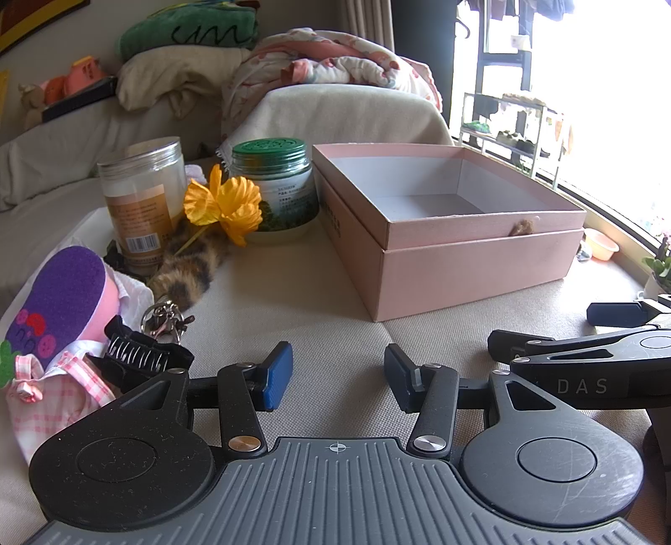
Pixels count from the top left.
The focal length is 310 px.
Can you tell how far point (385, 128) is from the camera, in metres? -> approximately 0.394 m
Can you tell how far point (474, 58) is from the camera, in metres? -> approximately 2.432 m
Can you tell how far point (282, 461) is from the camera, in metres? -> approximately 0.055 m
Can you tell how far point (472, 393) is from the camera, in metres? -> approximately 0.084 m
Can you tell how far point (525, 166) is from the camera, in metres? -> approximately 2.030 m
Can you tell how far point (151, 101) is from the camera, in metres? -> approximately 0.724 m
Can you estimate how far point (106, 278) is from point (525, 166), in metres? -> approximately 2.623 m
